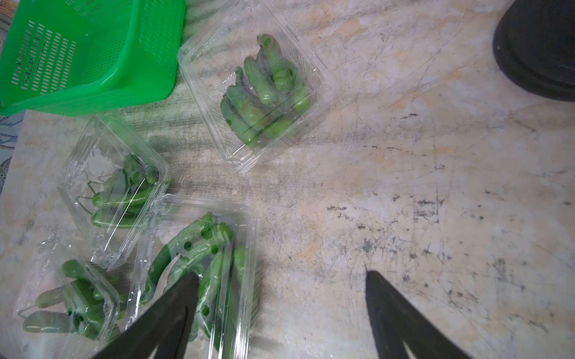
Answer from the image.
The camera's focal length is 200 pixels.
How far away does point (453, 120) sit from the point where this was shot?
Answer: roughly 0.197 metres
Point (169, 60) or point (476, 83): which one is nearer the camera?
Answer: point (476, 83)
If I'm looking through this camera, how far away is point (221, 266)?
Answer: roughly 0.210 metres
